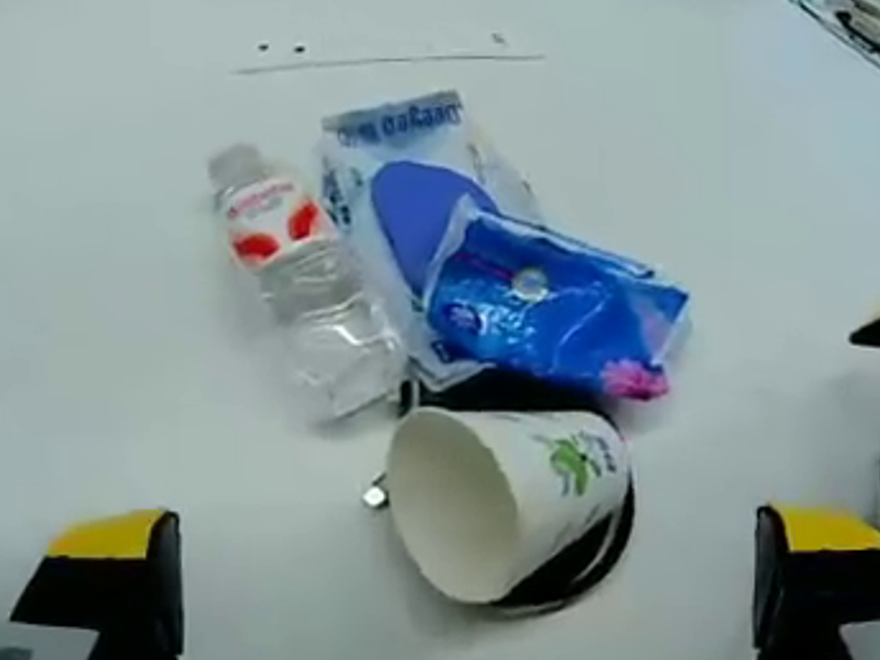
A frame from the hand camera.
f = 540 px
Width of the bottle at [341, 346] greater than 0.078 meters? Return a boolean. false
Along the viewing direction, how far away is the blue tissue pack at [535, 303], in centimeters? Approximately 27.3 centimeters.
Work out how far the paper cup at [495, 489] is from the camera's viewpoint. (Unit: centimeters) Its depth is about 16.4 centimeters.
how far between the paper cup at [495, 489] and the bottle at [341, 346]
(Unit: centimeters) Best guess: 10.3 centimeters.
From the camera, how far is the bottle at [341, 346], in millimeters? The bottle at [341, 346] sits about 235 millimeters away.
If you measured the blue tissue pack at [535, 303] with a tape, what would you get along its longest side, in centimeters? Somewhere around 13.1 centimeters.
